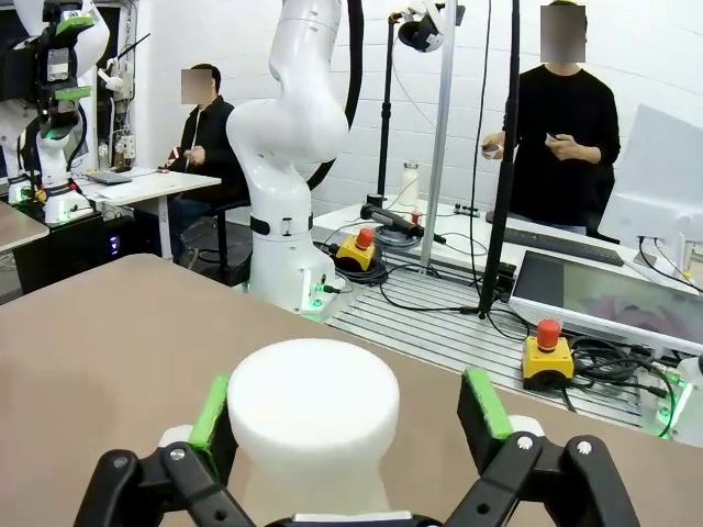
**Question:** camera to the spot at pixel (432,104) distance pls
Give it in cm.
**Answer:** Approx. 244.2 cm.

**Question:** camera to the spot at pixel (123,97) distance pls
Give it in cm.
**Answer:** Approx. 382.6 cm.

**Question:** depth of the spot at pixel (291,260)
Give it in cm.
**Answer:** Approx. 70.8 cm.

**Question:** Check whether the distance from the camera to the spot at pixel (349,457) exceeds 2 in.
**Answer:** Yes.

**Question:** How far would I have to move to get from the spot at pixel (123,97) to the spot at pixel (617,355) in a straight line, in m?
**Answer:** Approx. 5.012 m.

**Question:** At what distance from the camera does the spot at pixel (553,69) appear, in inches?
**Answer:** Approx. 51.7 in.

